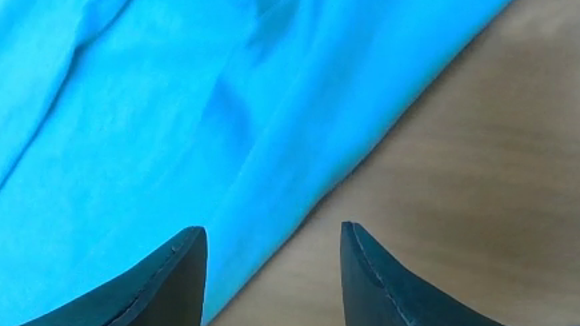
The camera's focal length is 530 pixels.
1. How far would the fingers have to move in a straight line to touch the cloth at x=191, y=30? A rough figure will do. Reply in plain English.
It measures 128 mm.
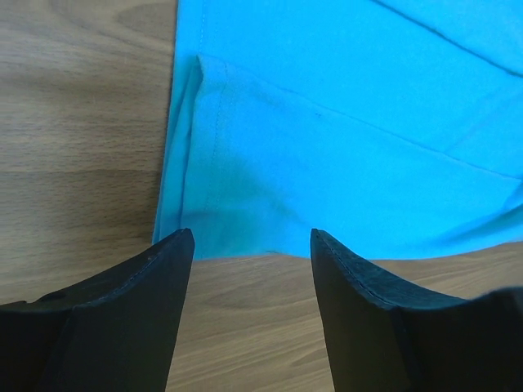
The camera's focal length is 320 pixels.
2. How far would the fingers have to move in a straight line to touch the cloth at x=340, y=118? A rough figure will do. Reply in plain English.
It measures 93 mm.
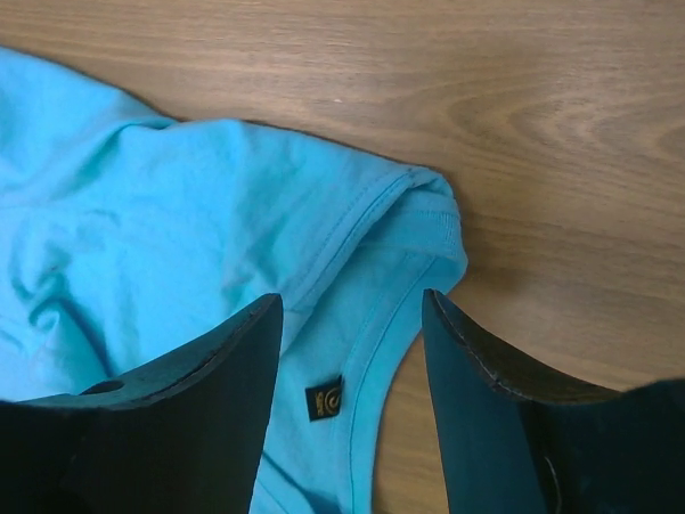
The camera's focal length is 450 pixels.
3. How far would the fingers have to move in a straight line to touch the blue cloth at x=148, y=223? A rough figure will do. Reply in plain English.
It measures 125 mm.
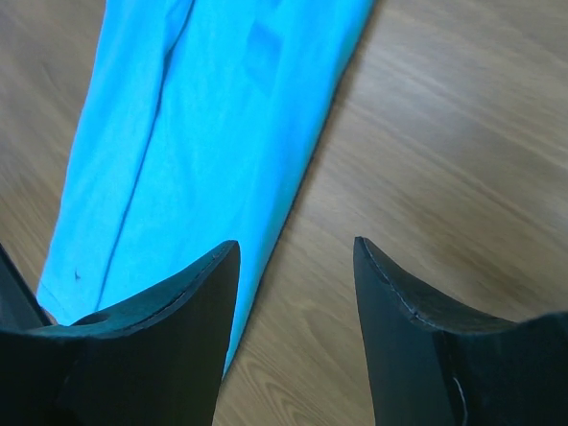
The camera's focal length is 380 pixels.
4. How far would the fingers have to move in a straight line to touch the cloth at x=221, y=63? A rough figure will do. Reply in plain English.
It measures 167 mm.
